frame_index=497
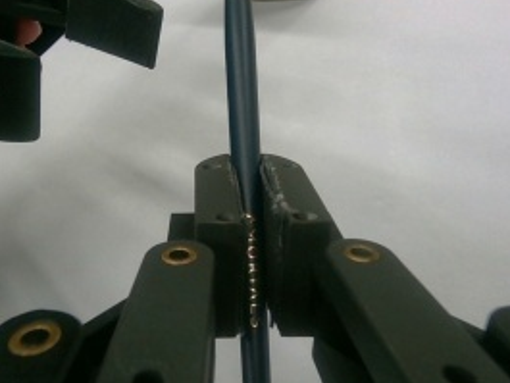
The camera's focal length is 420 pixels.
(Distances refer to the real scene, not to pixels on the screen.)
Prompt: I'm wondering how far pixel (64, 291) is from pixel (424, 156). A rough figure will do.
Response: 18 cm

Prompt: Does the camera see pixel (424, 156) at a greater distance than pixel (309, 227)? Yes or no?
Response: yes

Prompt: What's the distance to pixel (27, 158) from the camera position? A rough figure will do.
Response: 32 cm

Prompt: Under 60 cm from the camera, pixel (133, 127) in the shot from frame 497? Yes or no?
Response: yes

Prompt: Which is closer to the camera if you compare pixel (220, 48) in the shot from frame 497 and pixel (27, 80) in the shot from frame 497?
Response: pixel (27, 80) in the shot from frame 497

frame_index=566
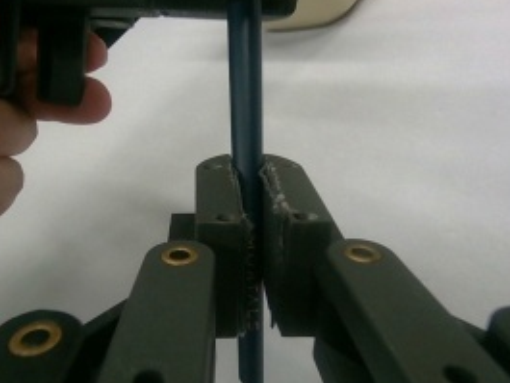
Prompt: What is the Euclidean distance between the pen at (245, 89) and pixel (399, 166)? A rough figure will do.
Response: 11 cm

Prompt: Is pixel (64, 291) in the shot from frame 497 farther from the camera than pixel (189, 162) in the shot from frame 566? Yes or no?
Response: no

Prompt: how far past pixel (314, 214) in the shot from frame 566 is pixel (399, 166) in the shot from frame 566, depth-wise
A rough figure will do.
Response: 10 cm

